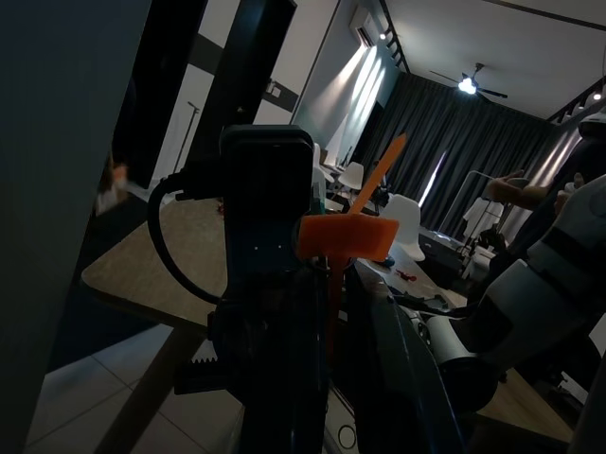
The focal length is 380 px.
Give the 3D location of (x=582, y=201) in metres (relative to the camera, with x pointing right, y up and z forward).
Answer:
(0.203, 0.021, 0.270)

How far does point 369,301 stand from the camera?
85mm

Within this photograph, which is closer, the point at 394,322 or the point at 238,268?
the point at 394,322

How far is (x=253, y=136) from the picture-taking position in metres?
0.17

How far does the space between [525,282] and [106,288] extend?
38.8 centimetres

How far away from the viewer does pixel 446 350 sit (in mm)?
292

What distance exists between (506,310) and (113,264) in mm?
405

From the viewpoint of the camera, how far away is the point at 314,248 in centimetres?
10.0

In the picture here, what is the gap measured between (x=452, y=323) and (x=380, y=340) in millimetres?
272

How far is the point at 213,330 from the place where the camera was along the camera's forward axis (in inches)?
6.90

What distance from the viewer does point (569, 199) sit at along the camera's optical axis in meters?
0.29

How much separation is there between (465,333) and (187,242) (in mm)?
458

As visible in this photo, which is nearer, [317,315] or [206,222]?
[317,315]

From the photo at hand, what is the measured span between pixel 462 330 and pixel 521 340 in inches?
1.68

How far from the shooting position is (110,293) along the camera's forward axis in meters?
0.39

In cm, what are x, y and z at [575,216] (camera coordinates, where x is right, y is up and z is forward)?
(19.9, 1.1, 27.1)

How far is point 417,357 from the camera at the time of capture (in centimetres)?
7.0

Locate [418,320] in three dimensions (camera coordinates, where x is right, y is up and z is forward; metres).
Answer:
(0.093, -0.073, 0.304)

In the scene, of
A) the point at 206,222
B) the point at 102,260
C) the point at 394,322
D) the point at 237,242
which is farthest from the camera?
the point at 206,222

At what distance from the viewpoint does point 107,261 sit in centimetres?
43.6

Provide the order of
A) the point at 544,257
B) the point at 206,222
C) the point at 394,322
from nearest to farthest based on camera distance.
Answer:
the point at 394,322
the point at 544,257
the point at 206,222
